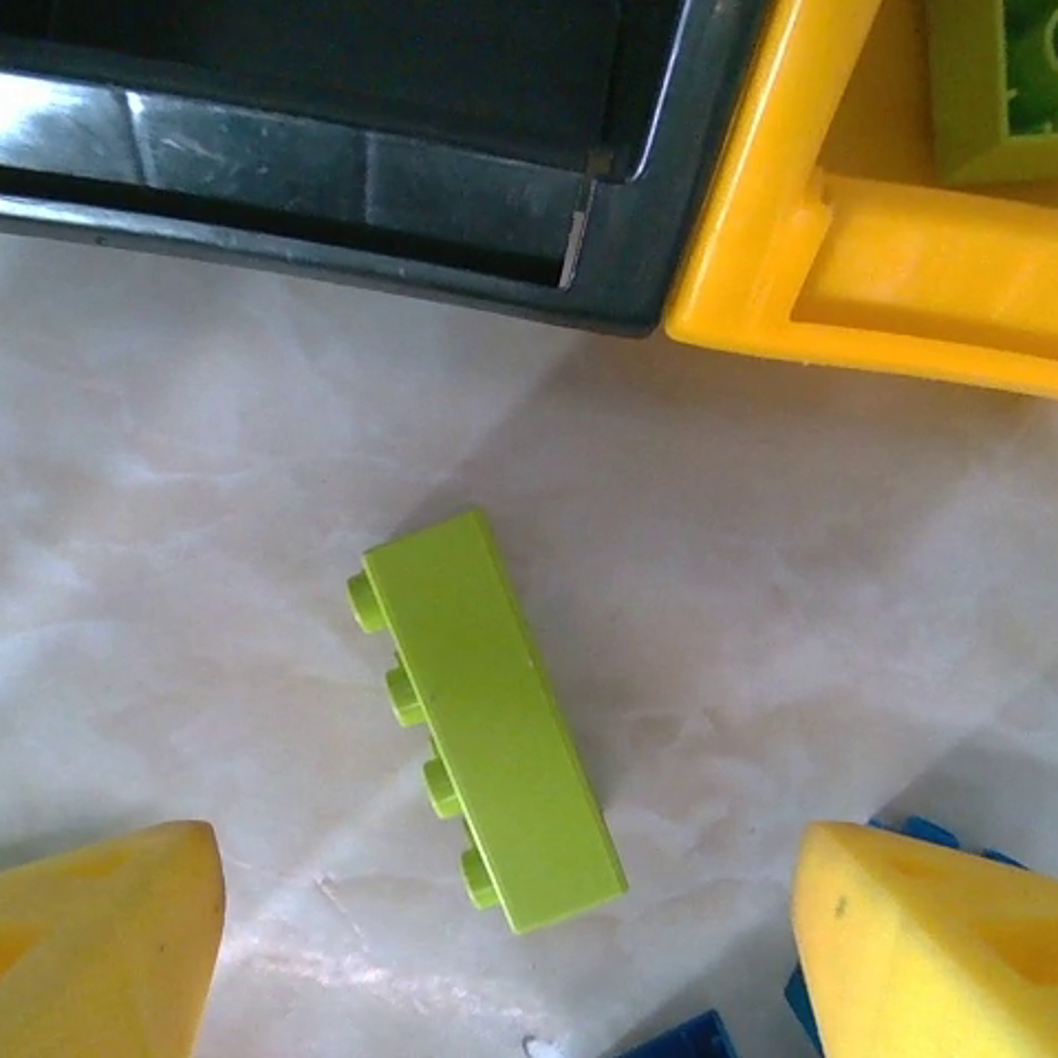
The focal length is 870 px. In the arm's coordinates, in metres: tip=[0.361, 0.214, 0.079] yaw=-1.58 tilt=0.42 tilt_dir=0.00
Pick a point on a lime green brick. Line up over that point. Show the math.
Lime green brick: at (468, 677)
Going straight down, the gripper lands at: (508, 752)
Offset right in the picture ≈ -0.007 m
Offset up in the picture ≈ 0.012 m
Picture right, in the arm's axes = (cos(yaw), sin(yaw)) = (cos(-1.58), sin(-1.58)) = (-0.009, -1.000)
Picture up, in the arm's axes = (-sin(yaw), cos(yaw)) = (1.000, -0.009)
Move = offset right × picture right + offset up × picture up = -0.007 × (-0.009, -1.000) + 0.012 × (1.000, -0.009) = (0.012, 0.007) m
Target = tip + move = (0.361, 0.214) + (0.012, 0.007) = (0.373, 0.221) m
Length of the move = √(0.012² + 0.007²) = 0.014 m
Lined up before the move (within 0.02 m)? 0.014 < 0.02, so yes
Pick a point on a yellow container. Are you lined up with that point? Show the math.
Yellow container: at (1056, 287)
Going straight down, the gripper lands at: (508, 752)
Offset right in the picture ≈ 0.075 m
Offset up in the picture ≈ 0.070 m
Picture right, in the arm's axes = (cos(yaw), sin(yaw)) = (cos(-1.58), sin(-1.58)) = (-0.009, -1.000)
Picture up, in the arm's axes = (-sin(yaw), cos(yaw)) = (1.000, -0.009)
Move = offset right × picture right + offset up × picture up = 0.075 × (-0.009, -1.000) + 0.070 × (1.000, -0.009) = (0.069, -0.076) m
Target = tip + move = (0.361, 0.214) + (0.069, -0.076) = (0.430, 0.138) m
Length of the move = √(0.069² + (-0.076)²) = 0.103 m
Lined up (within 0.02 m)? 0.103 ≥ 0.02, so no
